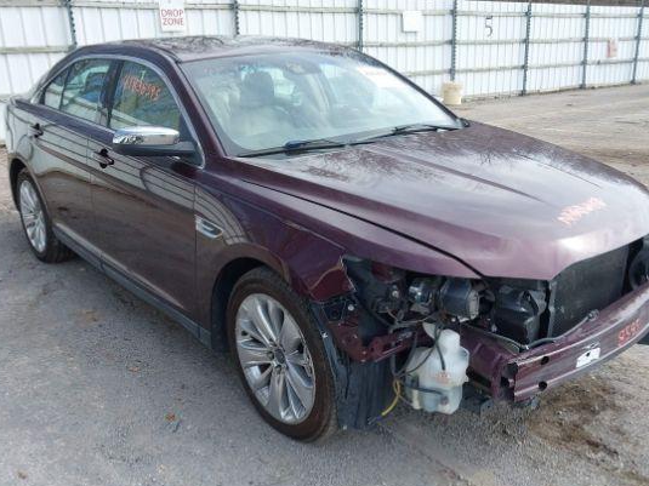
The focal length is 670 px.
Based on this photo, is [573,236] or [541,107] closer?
[573,236]

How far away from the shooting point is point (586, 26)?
19.2m

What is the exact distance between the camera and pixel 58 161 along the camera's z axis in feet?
15.2

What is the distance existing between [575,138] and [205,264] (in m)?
9.17

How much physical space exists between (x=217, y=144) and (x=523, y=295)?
5.31ft

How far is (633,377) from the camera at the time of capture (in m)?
3.48

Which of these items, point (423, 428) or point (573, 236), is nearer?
point (573, 236)

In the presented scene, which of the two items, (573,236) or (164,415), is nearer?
(573,236)

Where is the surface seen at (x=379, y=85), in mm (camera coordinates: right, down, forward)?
(342, -990, 4191)

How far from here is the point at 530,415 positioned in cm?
317

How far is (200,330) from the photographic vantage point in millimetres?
3396

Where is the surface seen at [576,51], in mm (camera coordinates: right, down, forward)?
(7313, -5554, 19410)

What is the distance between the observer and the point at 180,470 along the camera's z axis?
2.86 metres

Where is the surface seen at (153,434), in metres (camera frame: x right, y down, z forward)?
(-0.81, 0.90, 3.12)

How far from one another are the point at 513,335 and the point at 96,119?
117 inches

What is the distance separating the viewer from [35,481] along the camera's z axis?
280 cm

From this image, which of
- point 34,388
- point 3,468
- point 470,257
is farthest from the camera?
point 34,388

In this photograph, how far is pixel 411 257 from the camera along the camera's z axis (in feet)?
7.82

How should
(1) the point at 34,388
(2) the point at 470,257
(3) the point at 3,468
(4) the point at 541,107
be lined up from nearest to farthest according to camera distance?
(2) the point at 470,257, (3) the point at 3,468, (1) the point at 34,388, (4) the point at 541,107

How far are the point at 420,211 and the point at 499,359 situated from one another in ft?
2.07

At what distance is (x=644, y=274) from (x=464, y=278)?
119cm

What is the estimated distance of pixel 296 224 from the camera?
8.80 ft

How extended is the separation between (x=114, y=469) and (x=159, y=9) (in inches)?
405
